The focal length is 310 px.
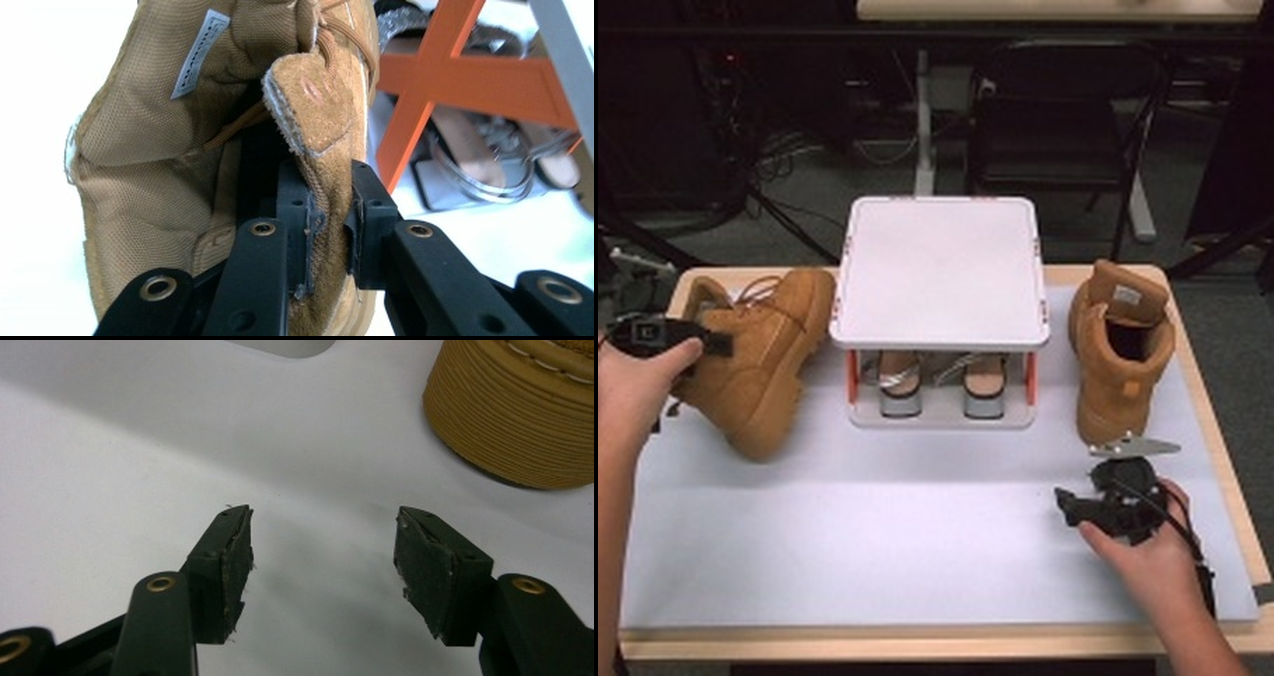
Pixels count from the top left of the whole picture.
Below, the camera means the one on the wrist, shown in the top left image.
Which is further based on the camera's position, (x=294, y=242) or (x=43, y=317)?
(x=43, y=317)

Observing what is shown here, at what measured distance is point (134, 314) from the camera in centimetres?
5.2

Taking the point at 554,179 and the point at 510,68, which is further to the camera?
the point at 554,179

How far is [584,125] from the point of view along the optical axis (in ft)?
0.441

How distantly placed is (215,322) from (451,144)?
10.01 inches

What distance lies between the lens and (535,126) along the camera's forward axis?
0.284m

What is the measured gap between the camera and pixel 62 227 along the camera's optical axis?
7.63 inches

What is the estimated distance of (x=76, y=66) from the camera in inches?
8.88

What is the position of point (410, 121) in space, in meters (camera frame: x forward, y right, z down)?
(0.235, 0.087, -0.037)

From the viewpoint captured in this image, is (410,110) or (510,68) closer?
(510,68)

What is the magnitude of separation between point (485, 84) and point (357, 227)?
0.148m

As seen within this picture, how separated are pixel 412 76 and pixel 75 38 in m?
0.259

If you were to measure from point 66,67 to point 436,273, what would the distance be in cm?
27.4

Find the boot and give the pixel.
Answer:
(210, 161)

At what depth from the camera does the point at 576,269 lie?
1.144 feet

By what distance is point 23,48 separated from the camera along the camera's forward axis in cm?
21.9

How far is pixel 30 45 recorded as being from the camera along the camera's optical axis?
0.221 metres

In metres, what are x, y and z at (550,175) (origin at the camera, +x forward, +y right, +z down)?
(0.283, 0.239, 0.007)
